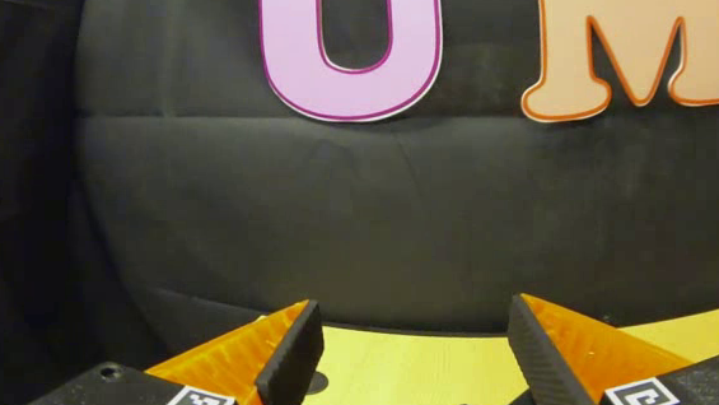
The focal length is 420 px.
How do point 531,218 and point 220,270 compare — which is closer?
point 531,218

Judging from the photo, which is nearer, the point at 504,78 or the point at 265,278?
the point at 504,78

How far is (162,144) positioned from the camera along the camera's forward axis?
57.9 cm

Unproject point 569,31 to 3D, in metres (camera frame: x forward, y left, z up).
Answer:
(0.364, -0.234, 0.208)

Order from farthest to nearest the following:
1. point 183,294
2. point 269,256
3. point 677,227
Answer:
point 183,294 → point 269,256 → point 677,227

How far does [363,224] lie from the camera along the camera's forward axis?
1.704 ft

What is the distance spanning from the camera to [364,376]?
448 millimetres

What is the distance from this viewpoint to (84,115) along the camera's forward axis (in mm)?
628

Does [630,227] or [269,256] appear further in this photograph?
[269,256]

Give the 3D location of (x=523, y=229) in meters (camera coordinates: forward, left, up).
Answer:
(0.463, -0.196, -0.045)

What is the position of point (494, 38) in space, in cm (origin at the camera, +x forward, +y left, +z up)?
(39.7, -15.1, 20.5)

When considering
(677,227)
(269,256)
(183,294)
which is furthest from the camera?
(183,294)

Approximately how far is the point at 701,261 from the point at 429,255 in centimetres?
37.7

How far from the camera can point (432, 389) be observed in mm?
414

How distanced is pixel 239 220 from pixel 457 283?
31.7 centimetres

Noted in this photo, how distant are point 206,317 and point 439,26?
65.5 centimetres

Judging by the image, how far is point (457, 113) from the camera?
439 mm

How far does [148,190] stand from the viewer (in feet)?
2.018

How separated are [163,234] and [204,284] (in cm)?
11.5

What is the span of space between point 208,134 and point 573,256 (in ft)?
1.735

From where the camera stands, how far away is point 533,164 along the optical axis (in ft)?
1.414

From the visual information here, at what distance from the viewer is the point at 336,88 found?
1.573 ft

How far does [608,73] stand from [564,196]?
17.3 cm
